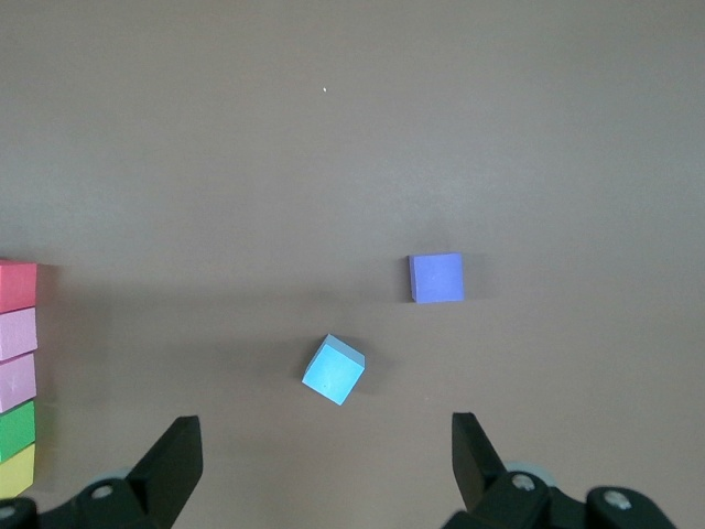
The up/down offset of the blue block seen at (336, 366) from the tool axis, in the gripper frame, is 11 centimeters down.
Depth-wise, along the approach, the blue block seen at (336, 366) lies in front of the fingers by 37 centimeters.
